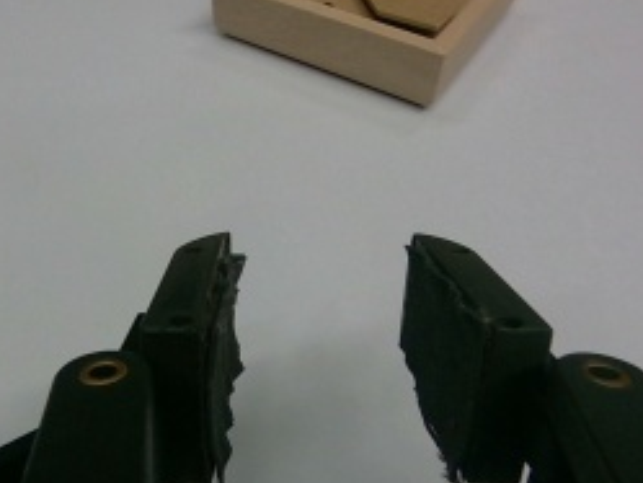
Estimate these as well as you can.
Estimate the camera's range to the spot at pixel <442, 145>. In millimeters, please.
about 249 mm

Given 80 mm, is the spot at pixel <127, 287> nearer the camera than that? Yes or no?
no

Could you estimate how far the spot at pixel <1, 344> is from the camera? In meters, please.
about 0.167 m

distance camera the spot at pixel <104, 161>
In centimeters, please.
about 22.5 cm

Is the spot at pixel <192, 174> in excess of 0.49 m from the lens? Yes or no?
no

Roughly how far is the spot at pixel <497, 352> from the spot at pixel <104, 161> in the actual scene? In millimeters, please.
about 193 mm

